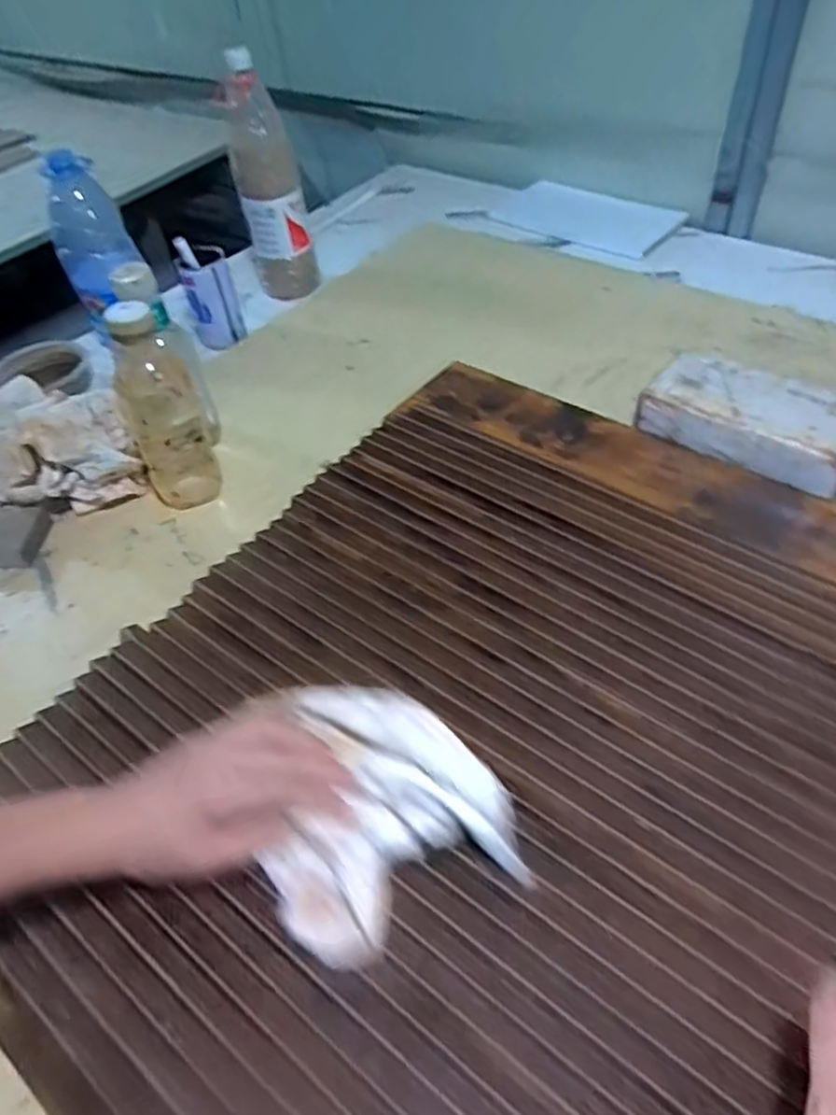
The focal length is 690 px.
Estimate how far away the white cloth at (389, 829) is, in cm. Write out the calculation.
Edges: (358, 687), (358, 970)
Real span ≈ 18.4 cm
Span in the image = 970 − 687 = 283 px
Distance = focal length × real span / span in the image = 690 × 18.4 / 283 = 44.9 cm
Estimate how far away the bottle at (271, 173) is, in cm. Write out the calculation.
Edges: (232, 47), (297, 299)
Real span ≈ 35.9 cm
Span in the image = √((297 − 232)² + (299 − 47)²) = 260 px
Distance = focal length × real span / span in the image = 690 × 35.9 / 260 = 95.3 cm
